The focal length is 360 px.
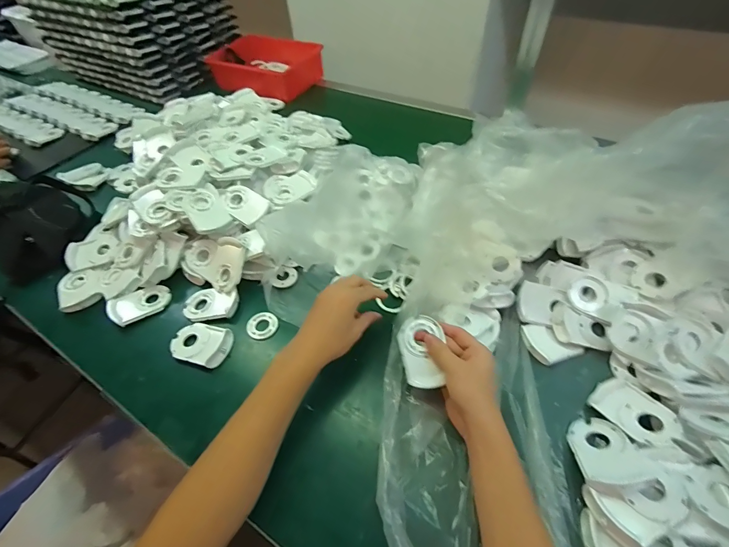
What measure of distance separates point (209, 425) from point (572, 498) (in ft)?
1.367

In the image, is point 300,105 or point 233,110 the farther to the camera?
point 300,105

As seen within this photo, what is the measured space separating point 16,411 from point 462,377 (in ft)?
5.600

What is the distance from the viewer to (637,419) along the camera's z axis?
39.4 cm

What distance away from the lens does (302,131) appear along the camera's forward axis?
81.9 cm

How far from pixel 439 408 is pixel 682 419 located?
253 millimetres

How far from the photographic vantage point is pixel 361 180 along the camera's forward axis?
65.1 cm

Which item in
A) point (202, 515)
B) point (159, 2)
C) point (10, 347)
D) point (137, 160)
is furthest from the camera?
point (10, 347)

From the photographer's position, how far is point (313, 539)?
353 millimetres

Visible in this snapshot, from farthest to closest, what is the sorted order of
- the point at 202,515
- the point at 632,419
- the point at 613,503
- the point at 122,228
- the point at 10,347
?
the point at 10,347 > the point at 122,228 > the point at 632,419 > the point at 613,503 > the point at 202,515

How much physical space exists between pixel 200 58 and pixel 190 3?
0.438 ft

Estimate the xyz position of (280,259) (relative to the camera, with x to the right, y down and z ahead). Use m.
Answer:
(-0.130, -0.022, 0.554)

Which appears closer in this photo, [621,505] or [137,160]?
[621,505]

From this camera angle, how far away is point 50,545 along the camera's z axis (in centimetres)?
85.9

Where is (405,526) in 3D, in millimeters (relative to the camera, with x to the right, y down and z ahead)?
(39, 243, 341)

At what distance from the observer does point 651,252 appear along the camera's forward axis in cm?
50.7

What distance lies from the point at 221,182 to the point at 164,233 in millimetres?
135

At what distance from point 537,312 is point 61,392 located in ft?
5.415

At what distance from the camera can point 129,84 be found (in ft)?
3.602

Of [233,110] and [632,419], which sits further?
[233,110]

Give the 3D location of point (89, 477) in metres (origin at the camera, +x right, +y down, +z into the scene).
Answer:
(-0.771, 0.573, 0.997)

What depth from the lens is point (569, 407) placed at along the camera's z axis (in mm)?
425

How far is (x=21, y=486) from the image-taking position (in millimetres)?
935
